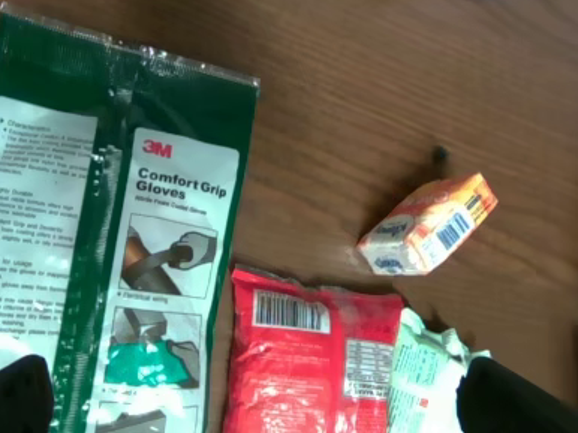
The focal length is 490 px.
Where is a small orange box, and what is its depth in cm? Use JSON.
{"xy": [436, 217], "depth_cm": 28.0}
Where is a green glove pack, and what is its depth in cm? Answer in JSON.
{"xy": [114, 134], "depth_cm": 25.5}
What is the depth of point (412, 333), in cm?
30.4
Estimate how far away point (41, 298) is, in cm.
23.8
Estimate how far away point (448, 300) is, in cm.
34.4
